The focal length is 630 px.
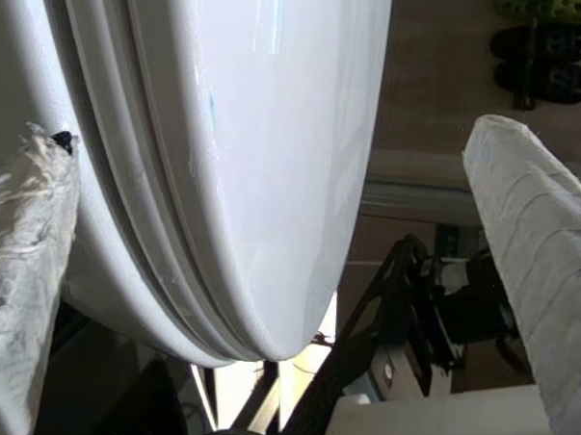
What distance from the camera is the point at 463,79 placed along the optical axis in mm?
1650

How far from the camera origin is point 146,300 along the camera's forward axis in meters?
0.217

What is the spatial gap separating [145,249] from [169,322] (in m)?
0.043

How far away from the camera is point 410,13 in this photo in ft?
5.449

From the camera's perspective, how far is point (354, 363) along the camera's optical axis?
520 mm

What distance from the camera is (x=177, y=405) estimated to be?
2.114 ft

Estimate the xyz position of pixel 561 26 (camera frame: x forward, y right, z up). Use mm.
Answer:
(1543, 639, 457)

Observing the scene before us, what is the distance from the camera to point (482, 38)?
1.620 meters

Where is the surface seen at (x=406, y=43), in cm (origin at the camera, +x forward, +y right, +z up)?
(167.9, 30.2, 46.1)

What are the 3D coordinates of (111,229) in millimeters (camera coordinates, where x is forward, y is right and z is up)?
(189, -55, -4)

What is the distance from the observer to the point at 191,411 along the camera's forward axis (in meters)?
0.682

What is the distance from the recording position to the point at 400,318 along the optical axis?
0.606 m

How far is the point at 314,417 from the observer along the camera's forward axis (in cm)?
48.0
